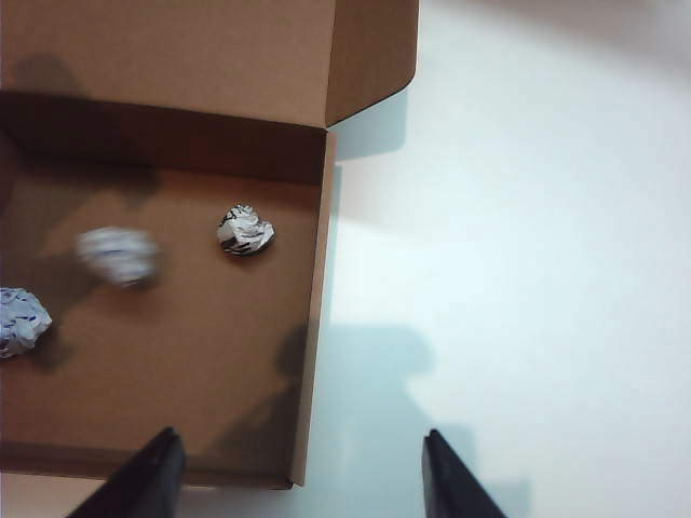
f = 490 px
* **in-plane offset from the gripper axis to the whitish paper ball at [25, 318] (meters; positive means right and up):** (-0.167, -0.083)
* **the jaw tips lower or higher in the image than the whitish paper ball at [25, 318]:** lower
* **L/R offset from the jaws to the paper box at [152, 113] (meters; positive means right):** -0.108
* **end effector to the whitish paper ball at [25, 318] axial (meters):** 0.140
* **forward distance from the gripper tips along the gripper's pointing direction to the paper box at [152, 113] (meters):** 0.216
